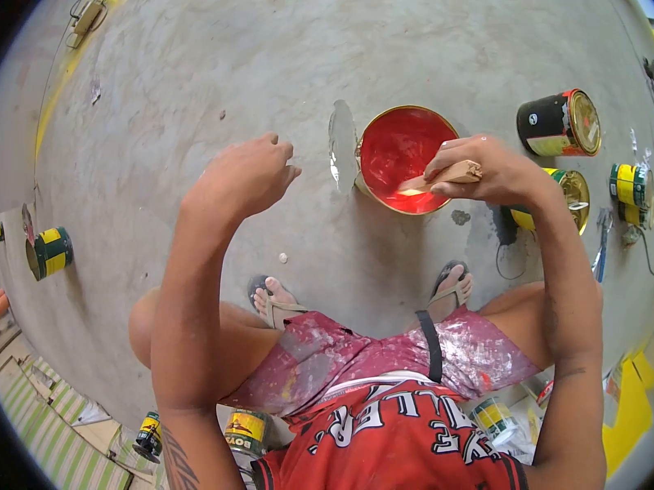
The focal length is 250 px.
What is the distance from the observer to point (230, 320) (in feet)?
1.05

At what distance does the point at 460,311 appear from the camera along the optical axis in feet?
1.42

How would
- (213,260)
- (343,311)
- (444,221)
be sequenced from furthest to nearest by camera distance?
1. (343,311)
2. (444,221)
3. (213,260)

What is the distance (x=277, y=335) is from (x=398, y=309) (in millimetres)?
352

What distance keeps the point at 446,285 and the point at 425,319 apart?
0.545 feet

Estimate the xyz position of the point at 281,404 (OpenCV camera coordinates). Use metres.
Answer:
(-0.076, 0.252, 0.333)

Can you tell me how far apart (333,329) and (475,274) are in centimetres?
40.9

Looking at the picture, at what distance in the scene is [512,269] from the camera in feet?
1.90

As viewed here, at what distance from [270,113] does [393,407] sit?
1.875 ft

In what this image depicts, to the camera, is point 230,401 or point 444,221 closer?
point 230,401

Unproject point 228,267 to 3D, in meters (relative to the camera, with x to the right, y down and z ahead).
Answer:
(-0.234, 0.055, 0.564)

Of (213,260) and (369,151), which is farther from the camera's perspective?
(369,151)

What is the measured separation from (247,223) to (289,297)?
0.20 m

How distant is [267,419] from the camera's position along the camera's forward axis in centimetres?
71.7

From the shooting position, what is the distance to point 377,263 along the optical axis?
1.875 ft

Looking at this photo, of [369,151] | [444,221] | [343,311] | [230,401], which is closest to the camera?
[230,401]

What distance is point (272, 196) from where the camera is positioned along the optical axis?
0.801ft

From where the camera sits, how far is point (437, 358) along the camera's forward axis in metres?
0.37

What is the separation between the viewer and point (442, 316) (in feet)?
1.80

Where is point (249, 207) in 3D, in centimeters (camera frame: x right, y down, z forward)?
(-6.9, -3.2, 21.3)

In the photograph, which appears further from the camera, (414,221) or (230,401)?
(414,221)

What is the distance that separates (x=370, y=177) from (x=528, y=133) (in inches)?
18.04

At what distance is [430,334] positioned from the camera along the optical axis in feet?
1.32
